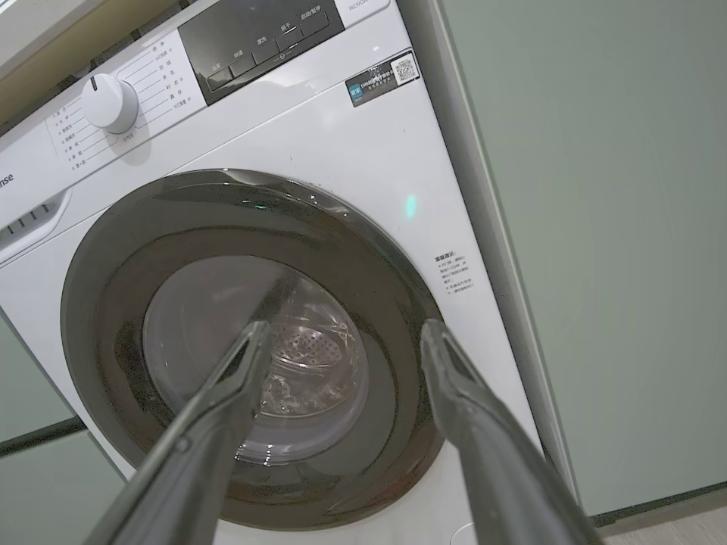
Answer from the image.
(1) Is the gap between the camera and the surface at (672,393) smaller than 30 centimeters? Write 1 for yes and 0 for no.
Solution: 0
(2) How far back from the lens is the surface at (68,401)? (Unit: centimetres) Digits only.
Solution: 51.2
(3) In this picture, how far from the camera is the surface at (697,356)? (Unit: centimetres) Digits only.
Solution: 44.8
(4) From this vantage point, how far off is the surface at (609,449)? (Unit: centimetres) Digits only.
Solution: 49.3
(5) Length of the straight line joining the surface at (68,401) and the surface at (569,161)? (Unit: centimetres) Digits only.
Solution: 72.3
